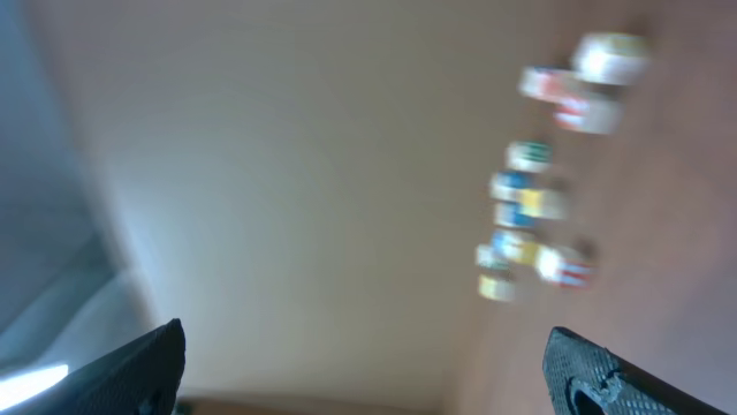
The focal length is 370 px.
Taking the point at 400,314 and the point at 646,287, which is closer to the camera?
the point at 646,287

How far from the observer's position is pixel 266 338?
3.073 ft

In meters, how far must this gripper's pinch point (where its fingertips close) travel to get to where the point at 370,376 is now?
1.006

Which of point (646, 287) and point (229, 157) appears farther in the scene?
point (229, 157)

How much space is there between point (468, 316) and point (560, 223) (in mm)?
410

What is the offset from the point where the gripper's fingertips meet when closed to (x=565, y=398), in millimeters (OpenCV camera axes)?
(46, 9, -10)

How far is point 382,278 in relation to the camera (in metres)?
0.801

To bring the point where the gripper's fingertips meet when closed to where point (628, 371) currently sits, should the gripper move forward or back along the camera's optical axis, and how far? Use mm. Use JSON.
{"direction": "back", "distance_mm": 27}

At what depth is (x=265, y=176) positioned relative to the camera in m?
0.675

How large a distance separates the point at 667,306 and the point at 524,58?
0.398 meters

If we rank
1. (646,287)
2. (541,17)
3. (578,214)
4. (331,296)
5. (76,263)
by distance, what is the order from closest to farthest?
1. (646,287)
2. (578,214)
3. (541,17)
4. (331,296)
5. (76,263)

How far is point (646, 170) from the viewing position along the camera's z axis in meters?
0.290

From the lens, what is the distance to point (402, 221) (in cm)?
71.4

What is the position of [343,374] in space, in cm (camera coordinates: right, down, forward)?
(-5.7, 45.3, 100.6)

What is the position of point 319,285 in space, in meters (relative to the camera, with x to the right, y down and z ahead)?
(-0.099, 0.174, 0.824)

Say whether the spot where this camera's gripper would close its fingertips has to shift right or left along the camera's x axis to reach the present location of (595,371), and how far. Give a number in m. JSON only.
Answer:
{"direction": "right", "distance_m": 0.046}

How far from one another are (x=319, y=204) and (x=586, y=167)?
17.75 inches

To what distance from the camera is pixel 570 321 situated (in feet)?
1.240

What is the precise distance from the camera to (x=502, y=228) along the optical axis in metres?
0.534

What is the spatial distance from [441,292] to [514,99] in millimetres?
433

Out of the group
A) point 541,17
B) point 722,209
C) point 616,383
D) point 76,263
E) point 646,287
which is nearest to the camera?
point 616,383

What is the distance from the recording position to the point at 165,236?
0.771 metres

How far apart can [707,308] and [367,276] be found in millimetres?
615

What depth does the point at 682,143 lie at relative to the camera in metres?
0.257

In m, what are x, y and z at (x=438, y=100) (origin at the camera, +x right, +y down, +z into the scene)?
(0.114, -0.163, 0.580)

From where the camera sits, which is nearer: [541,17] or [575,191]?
[575,191]

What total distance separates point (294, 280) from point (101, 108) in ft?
1.563
